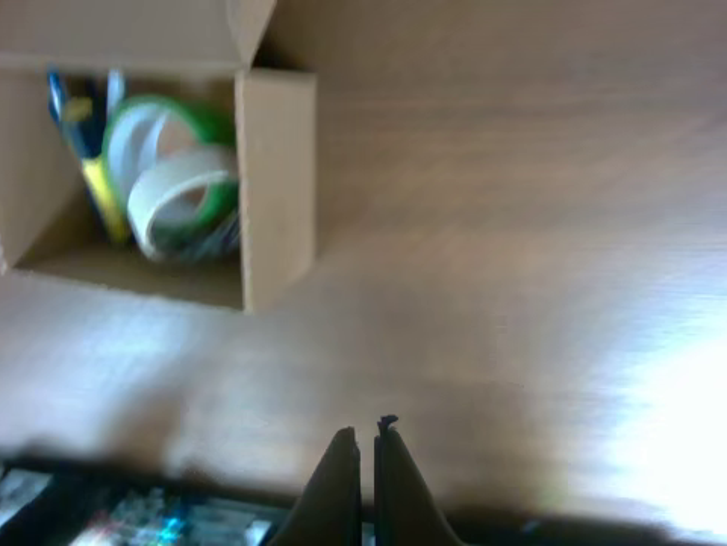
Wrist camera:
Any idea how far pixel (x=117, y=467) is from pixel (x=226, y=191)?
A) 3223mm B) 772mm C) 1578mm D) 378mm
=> D
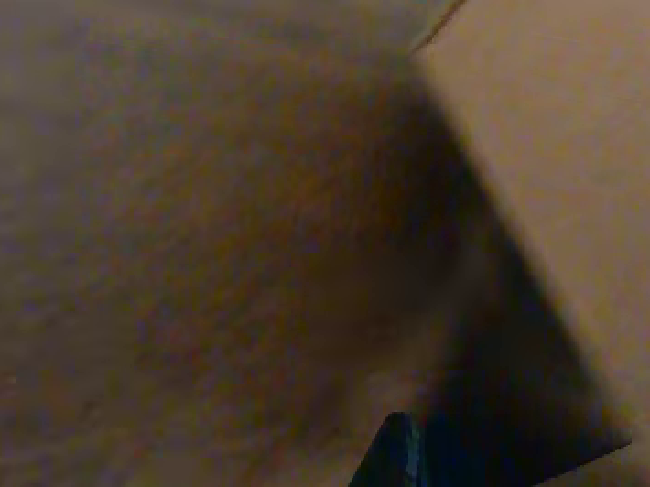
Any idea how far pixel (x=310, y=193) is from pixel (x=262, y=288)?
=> 19mm.
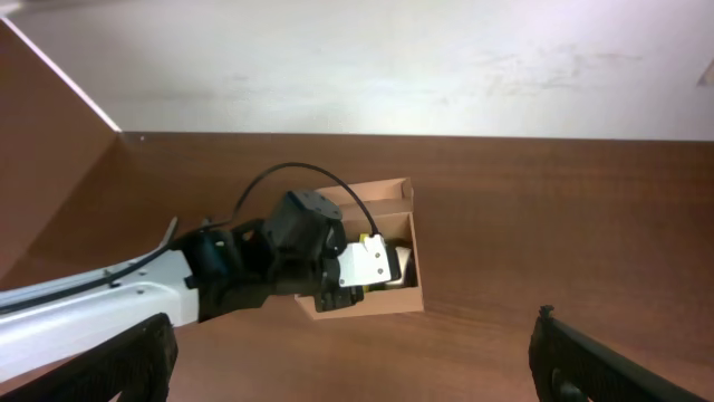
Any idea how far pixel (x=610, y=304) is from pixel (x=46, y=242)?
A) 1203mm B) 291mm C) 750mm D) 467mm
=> A
